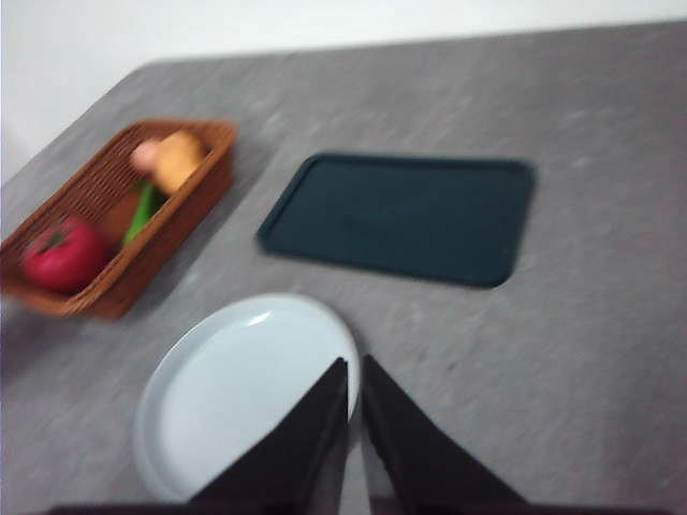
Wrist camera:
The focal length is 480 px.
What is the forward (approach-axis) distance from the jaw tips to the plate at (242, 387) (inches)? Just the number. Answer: 9.2
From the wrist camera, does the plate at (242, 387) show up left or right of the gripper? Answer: left
